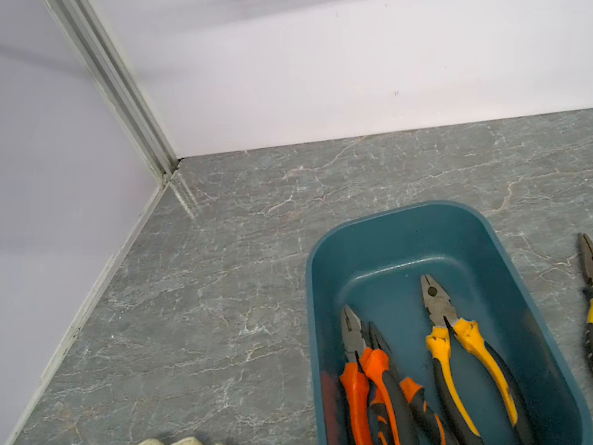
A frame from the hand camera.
Which is nearest the camera out of the dark teal plastic storage box @ x=397, y=253 and pixel x=31, y=387?
Looks like the dark teal plastic storage box @ x=397, y=253.

In this photo, does pixel x=395, y=214 lie less than 9 in from the point the shot was taken from?
Nope

How much greater is the camera distance to pixel x=16, y=110 than to pixel x=242, y=378?
Just about 6.1 in.

how far away is the dark teal plastic storage box @ x=397, y=253 from pixel x=418, y=119
Just about 10.5 in.

